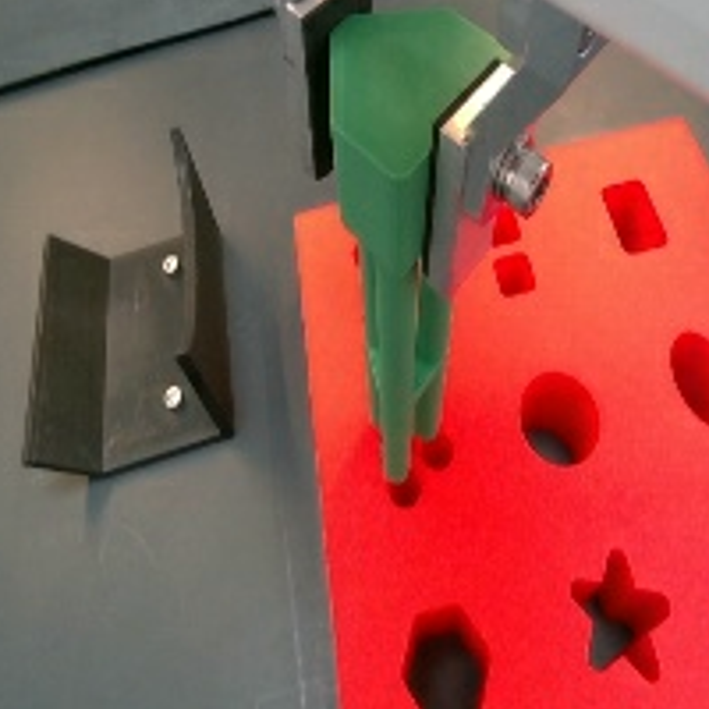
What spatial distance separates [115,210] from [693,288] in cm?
37.0

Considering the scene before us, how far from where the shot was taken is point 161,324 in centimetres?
34.8

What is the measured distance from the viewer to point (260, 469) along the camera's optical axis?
1.027 feet

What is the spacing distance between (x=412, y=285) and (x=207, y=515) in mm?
200

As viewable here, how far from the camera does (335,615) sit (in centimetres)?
23.1

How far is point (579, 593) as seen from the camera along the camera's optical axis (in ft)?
0.77

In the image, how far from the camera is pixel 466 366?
0.27 m

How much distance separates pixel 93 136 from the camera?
0.43m

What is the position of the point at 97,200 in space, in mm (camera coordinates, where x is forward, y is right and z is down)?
(406, -190, -86)

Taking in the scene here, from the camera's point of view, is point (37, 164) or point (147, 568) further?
point (37, 164)

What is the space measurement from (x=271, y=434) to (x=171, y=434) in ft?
0.19

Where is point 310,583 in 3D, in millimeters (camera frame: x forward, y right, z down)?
(287, -22, 87)

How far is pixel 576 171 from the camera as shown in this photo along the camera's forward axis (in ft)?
0.99

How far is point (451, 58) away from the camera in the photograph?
0.13 m

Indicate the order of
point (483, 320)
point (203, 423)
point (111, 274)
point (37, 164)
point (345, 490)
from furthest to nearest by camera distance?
point (37, 164) > point (111, 274) > point (203, 423) > point (483, 320) > point (345, 490)

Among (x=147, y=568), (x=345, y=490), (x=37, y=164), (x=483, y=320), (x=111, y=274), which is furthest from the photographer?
(x=37, y=164)

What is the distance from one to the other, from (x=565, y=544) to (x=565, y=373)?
0.197 feet

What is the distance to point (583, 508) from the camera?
0.770ft

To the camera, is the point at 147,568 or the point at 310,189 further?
the point at 310,189

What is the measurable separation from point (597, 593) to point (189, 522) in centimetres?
20.9

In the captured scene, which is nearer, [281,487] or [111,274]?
[281,487]

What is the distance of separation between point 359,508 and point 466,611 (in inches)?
2.14

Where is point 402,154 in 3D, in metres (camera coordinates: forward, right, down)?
(0.119, 0.010, -0.033)
